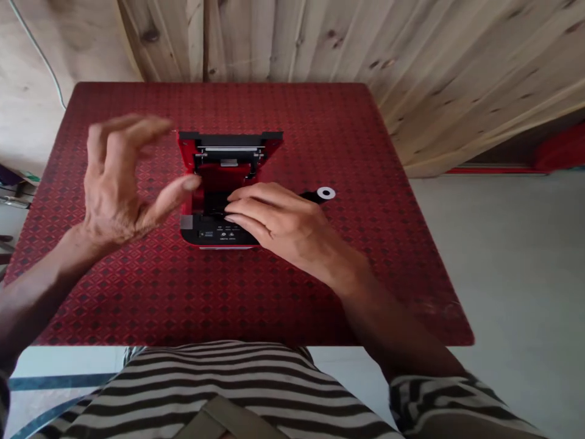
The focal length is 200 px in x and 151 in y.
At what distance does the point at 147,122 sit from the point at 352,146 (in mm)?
455

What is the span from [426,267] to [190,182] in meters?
0.453

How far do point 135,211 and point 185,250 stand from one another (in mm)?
185

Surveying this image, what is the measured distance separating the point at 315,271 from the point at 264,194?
0.108m

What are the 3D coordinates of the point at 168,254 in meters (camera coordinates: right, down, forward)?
(-0.193, 0.078, 0.276)

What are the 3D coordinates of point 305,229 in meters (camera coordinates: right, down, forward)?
(0.009, 0.011, 0.186)

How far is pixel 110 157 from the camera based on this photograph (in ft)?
0.317

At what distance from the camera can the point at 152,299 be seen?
246 millimetres

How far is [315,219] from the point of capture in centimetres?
19.4

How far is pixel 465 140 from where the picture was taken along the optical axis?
124.8 cm

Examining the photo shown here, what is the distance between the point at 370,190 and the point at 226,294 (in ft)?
1.229

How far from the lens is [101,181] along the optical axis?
3.95 inches

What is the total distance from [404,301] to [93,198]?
482 millimetres

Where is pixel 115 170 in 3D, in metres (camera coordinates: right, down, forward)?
(-0.116, -0.046, 0.101)

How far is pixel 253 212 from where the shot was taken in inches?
7.19

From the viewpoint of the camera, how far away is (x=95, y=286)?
0.215 m

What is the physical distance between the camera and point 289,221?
178 mm

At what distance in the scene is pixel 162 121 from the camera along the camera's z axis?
0.389 ft

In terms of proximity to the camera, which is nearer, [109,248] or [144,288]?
[109,248]
